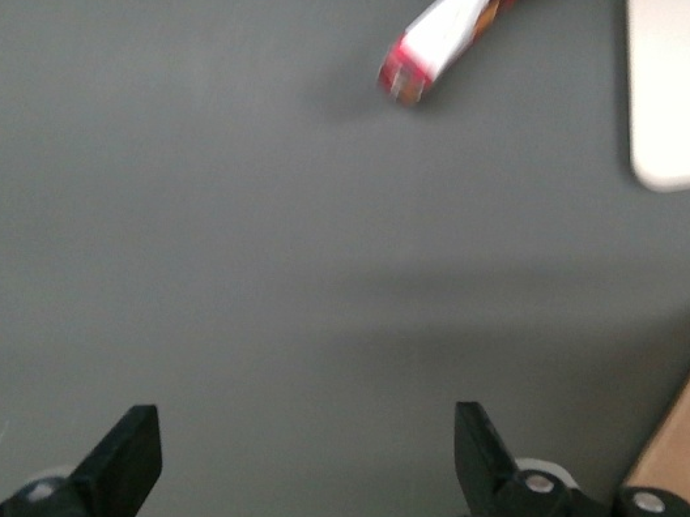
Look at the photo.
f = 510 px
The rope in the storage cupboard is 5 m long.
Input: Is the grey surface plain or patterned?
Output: The grey surface is plain, with some soft shadows across it.
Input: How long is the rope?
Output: 5 m
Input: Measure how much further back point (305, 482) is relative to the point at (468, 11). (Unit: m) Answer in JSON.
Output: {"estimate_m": 0.193}
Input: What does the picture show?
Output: A gripper's two black fingers are seen over a plain grey surface, with a few objects partly in view at the edges.
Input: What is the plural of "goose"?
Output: Geese
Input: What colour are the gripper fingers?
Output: The gripper fingers are black.
